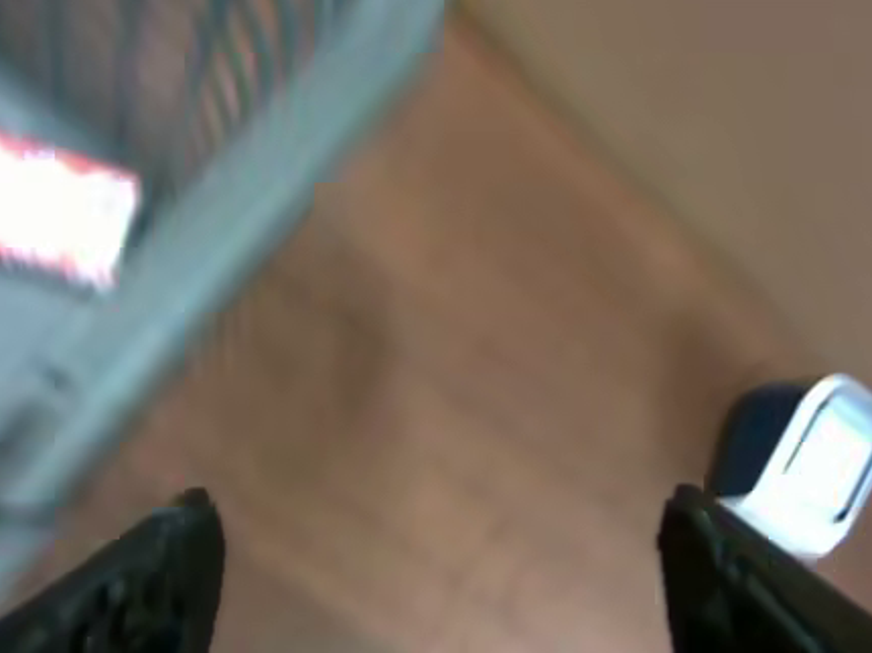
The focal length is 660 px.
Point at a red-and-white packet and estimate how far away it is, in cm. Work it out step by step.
Pixel: (39, 209)
Edges: (18, 267), (56, 148)
Size in pixels = √((56 - 18)² + (267 - 148)²) = 125 px
True size ≈ 6.3 cm
Distance from the camera = focal length × true size / size in pixels = 660 × 6.3 / 125 = 33.3 cm
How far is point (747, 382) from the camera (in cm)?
55.5
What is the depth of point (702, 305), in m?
0.553
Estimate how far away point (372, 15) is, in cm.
14.8
